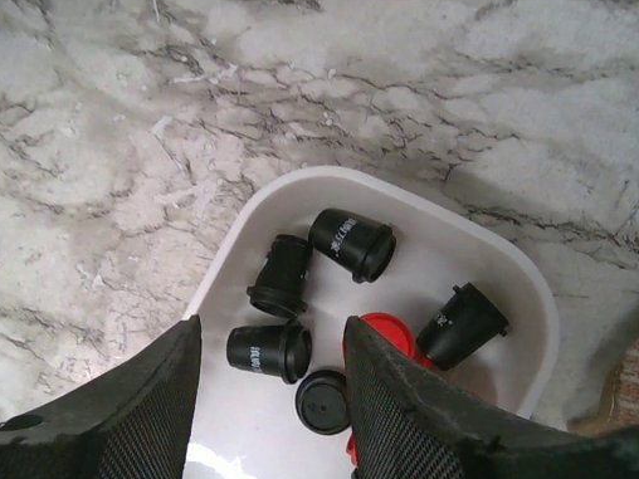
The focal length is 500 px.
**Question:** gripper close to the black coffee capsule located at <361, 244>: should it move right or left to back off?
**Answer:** left

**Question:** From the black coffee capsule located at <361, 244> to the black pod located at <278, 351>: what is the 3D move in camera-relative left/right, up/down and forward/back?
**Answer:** 1.8 inches to the left / 2.3 inches down / 0.0 inches back

